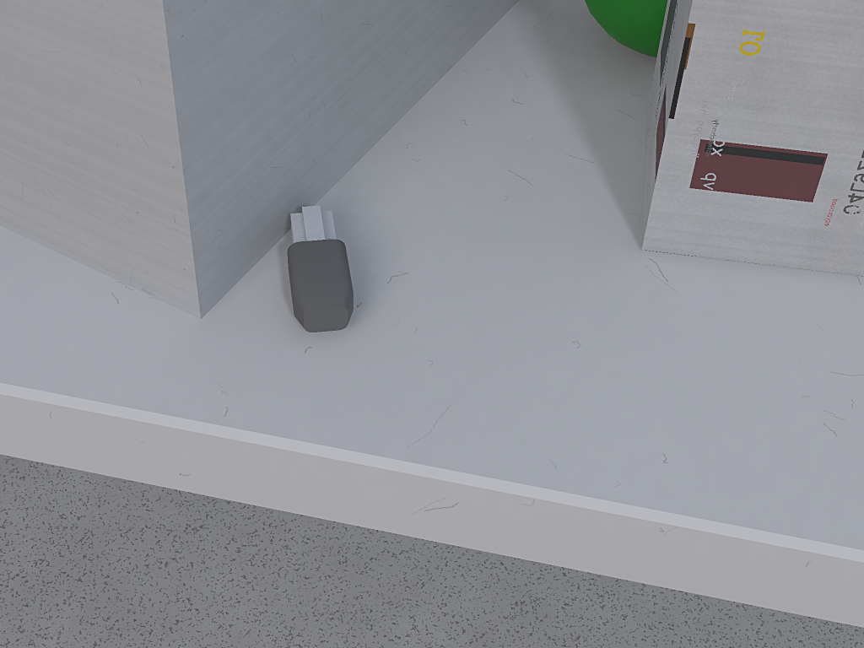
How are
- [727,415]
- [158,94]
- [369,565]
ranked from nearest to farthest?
[158,94], [727,415], [369,565]

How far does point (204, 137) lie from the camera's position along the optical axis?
0.33m

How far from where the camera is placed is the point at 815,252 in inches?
14.87

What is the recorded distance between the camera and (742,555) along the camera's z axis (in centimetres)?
32.4

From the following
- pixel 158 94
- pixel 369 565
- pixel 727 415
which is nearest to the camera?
pixel 158 94

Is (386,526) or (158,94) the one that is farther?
(386,526)

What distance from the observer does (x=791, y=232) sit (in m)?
0.37

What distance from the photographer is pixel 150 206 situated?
1.115 feet

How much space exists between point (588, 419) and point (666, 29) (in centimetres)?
12.6

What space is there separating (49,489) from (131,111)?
37.05 inches

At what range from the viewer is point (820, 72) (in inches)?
13.24

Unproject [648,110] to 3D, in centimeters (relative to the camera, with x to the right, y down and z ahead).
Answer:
(6.9, -6.8, 42.6)

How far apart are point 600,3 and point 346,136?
98mm

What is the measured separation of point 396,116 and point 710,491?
0.16 meters

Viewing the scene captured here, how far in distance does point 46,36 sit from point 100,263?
0.07m

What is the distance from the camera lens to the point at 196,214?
1.107ft

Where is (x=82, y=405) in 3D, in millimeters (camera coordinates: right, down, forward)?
(-88, 21, 339)

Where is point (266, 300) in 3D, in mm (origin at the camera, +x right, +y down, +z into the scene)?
(-45, -6, 366)

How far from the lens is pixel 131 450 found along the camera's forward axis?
34.7 cm

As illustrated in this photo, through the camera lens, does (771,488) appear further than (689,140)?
No

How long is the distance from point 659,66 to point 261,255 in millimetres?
133

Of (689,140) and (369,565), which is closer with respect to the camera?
(689,140)

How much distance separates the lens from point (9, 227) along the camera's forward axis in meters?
0.38
